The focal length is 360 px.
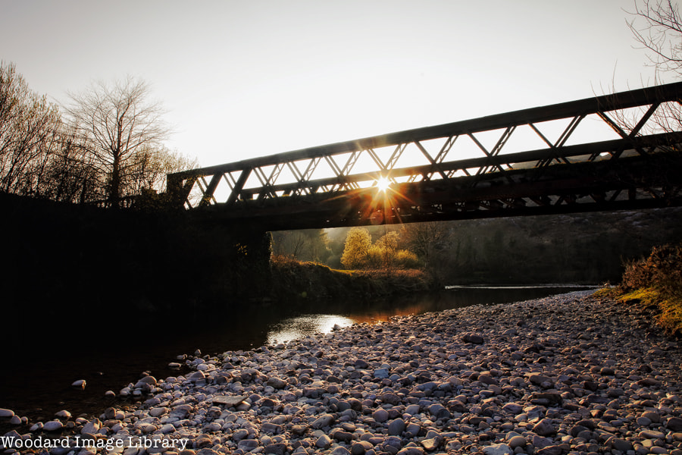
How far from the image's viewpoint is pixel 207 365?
854 cm

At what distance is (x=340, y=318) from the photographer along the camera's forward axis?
18203mm

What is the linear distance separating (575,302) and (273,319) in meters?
14.3

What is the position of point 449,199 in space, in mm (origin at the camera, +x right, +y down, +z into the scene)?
(4601, -1170, 15180)

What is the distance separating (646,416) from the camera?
4.30 metres

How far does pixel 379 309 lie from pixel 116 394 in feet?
56.1

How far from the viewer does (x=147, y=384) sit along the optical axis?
23.0ft

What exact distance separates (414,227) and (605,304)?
32559mm

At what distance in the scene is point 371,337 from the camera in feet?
35.8

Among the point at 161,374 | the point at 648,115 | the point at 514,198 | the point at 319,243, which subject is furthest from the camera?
the point at 319,243

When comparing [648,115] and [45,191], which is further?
[45,191]

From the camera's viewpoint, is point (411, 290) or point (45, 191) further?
point (411, 290)

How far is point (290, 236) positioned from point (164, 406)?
53576mm

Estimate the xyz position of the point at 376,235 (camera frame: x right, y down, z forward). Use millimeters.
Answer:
(6955, 1537, 69312)

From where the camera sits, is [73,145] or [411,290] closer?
[73,145]

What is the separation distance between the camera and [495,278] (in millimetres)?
54031

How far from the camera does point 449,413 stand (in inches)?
193

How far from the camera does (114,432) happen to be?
501cm

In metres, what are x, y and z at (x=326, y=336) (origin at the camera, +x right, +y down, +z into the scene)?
(-0.49, 3.58, 11.80)

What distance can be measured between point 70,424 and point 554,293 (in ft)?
104

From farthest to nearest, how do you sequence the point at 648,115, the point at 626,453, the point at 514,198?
the point at 514,198 → the point at 648,115 → the point at 626,453

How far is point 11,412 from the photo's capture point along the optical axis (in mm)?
5598

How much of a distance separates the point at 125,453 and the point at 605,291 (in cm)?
2116
